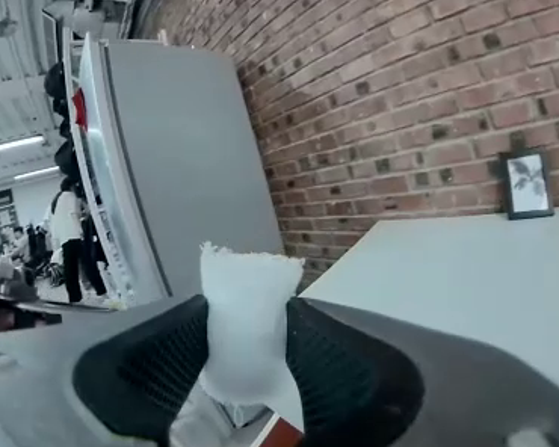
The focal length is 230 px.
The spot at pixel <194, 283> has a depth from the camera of 670 millimeters.
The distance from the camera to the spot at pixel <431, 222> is 587 millimeters.
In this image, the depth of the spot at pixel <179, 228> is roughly 633 millimeters.
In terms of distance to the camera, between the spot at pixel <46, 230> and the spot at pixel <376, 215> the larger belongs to the spot at pixel <46, 230>.
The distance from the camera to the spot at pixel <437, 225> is 560 millimeters.
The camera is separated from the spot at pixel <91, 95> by 451 millimeters.
